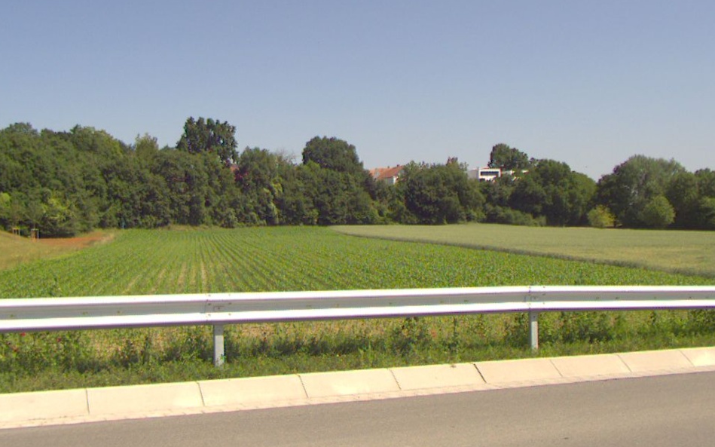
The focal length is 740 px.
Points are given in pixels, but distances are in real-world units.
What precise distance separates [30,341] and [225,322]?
2023 millimetres

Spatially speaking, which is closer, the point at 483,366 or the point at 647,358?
the point at 483,366

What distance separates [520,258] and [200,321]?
5290 cm

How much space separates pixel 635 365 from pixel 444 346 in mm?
2112

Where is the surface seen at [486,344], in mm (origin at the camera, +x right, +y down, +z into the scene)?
(1460, 1355, 8925)

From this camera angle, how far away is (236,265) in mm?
51444

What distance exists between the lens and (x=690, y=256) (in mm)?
59359

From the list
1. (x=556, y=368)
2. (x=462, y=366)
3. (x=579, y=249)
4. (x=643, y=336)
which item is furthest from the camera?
(x=579, y=249)

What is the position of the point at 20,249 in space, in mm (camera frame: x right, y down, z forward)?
(-34023, 2475, 71161)

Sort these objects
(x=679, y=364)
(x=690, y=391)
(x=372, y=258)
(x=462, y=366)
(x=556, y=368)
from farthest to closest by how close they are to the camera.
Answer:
(x=372, y=258) > (x=679, y=364) > (x=556, y=368) > (x=462, y=366) > (x=690, y=391)

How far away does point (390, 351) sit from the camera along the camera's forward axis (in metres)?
8.37

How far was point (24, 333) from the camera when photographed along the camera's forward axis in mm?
7047

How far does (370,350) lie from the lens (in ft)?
27.0

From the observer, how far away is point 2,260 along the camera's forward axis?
175 feet

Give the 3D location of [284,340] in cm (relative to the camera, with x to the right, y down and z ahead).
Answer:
(-82, 124, 817)

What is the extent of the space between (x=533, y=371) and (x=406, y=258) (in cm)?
5060

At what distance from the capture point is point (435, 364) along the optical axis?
783 cm

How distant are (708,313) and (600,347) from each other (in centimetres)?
341

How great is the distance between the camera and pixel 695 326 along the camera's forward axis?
11128 millimetres

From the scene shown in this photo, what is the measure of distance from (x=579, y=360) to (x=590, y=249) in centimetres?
6320

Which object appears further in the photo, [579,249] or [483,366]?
[579,249]

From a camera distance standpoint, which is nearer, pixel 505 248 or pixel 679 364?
pixel 679 364

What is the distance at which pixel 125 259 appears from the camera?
182 feet
